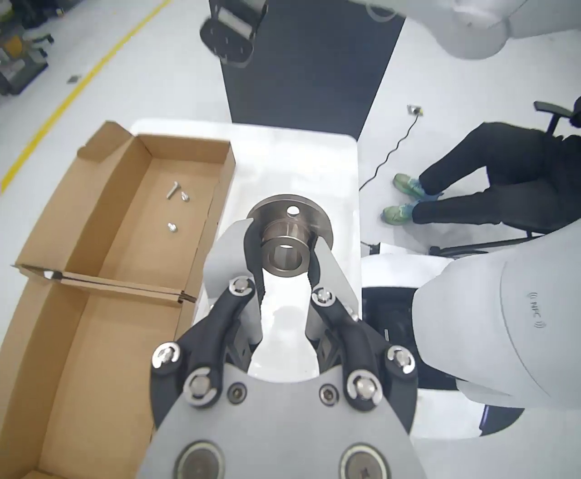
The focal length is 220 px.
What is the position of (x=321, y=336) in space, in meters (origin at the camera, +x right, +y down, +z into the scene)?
(0.016, 0.039, 0.089)

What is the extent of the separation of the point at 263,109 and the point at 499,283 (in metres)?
1.247

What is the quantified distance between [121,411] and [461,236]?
1.604 metres

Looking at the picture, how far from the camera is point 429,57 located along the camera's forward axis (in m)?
2.066

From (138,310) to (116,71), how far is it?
8.263 ft

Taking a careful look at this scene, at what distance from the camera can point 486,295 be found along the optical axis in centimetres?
26.7

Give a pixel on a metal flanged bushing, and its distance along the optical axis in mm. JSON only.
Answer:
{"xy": [290, 227], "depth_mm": 119}

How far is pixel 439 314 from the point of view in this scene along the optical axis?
33.2 cm

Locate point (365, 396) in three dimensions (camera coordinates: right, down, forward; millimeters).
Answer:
(22, 41, 56)

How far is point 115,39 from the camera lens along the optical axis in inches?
80.76

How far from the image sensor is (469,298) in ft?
0.932

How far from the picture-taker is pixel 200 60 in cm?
192.5

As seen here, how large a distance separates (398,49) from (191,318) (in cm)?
304.3

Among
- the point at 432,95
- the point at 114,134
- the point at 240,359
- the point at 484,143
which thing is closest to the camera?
the point at 240,359

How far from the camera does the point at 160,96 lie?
5.537 ft

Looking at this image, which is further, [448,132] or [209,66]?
[209,66]

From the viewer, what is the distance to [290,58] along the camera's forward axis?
907 mm

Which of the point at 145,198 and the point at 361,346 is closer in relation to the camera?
the point at 361,346
